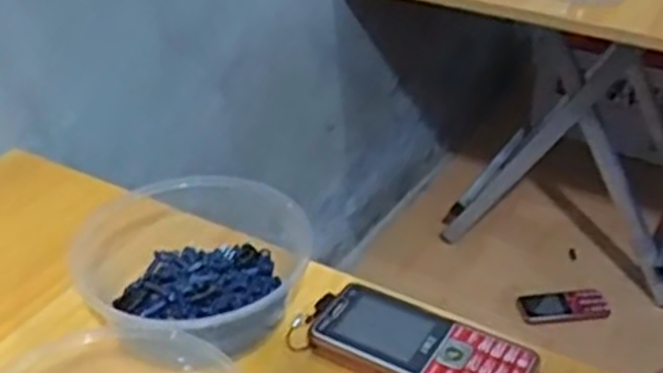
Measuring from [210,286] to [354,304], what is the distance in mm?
94

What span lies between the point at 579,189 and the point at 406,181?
0.322m

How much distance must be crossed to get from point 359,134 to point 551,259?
0.384 m

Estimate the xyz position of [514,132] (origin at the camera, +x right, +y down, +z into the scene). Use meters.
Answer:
(0.374, -0.111, 1.720)

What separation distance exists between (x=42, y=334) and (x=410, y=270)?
3.454ft

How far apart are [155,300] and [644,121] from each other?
1263 millimetres

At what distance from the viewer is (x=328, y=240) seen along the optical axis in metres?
1.326

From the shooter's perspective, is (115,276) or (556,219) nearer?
(115,276)

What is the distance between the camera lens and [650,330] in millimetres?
1282

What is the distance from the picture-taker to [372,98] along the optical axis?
133.3cm

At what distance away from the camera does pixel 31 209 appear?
64.1cm

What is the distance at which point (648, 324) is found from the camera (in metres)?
1.286

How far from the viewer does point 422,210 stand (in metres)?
1.589

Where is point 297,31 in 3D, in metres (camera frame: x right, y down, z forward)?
(-0.043, -0.198, 1.069)

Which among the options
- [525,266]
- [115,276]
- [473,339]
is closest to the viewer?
[473,339]

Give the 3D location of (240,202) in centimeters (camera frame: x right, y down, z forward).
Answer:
(-6.3, 1.1, 58.5)

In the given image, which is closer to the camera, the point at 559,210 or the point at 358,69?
the point at 358,69

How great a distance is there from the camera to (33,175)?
66.8cm

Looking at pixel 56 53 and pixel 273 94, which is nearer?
pixel 56 53

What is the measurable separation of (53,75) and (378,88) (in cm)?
68.0

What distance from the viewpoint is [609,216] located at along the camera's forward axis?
1494 mm

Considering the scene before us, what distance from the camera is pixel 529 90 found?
5.440ft

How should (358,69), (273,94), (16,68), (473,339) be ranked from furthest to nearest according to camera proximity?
(358,69), (273,94), (16,68), (473,339)
